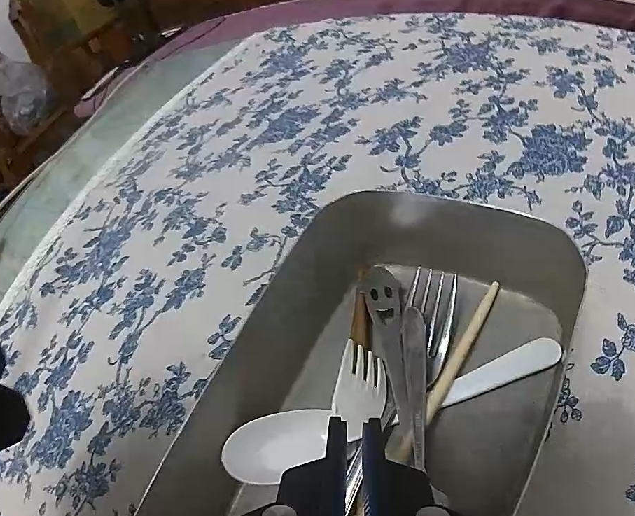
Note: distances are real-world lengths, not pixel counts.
point-to-point distance pixel (553, 370)–pixel (330, 174) - 204 mm
point-to-point distance pixel (64, 388)–pixel (323, 13) - 1027 mm
point-to-point distance pixel (332, 288)–pixel (44, 220) - 459 mm
depth offset pixel (323, 13) relative to pixel (332, 288) - 759 mm
